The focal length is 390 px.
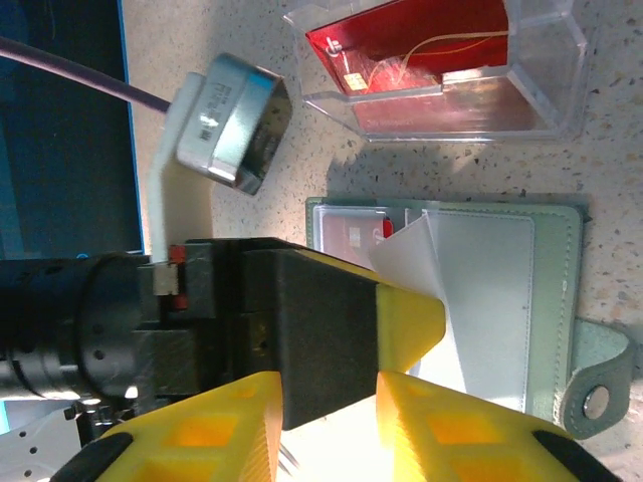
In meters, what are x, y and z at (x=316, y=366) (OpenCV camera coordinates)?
(-0.002, 0.039, 0.126)

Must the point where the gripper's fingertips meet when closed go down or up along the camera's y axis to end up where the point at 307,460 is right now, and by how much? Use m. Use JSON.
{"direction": "down", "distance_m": 0.138}

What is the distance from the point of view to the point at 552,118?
0.452 feet

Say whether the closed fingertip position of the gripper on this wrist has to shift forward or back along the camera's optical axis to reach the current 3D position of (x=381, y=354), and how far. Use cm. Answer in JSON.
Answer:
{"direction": "forward", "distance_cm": 3.4}

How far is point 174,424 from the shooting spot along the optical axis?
0.221 feet

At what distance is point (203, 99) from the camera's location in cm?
12.2

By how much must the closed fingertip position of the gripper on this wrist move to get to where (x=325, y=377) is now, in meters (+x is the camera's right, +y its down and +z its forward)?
(-0.001, 0.008, 0.033)

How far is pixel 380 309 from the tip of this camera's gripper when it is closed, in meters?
0.040

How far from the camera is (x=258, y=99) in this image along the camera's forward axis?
12.1 centimetres

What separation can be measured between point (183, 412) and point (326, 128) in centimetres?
20.1

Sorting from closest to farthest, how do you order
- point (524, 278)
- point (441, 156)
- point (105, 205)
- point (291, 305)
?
point (291, 305), point (524, 278), point (441, 156), point (105, 205)

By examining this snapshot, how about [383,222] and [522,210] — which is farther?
[383,222]

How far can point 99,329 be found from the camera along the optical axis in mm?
137

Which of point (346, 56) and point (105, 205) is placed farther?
point (105, 205)

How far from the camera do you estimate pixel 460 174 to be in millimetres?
172

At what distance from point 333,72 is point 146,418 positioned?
0.521 feet

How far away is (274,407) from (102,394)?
0.093m

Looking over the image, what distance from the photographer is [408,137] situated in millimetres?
192

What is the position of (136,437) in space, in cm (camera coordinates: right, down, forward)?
(-3.0, 3.1, 6.2)

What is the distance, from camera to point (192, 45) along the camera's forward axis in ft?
1.290

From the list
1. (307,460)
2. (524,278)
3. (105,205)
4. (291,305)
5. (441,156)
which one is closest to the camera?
(291,305)

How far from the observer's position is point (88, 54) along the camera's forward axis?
63.8 cm

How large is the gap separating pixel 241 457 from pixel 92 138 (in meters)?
0.743

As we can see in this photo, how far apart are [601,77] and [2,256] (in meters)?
0.772

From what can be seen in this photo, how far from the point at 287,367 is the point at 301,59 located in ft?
0.666

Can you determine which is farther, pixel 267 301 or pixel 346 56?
pixel 346 56

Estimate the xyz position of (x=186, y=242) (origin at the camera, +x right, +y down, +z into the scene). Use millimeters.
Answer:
(-42, -1, 122)
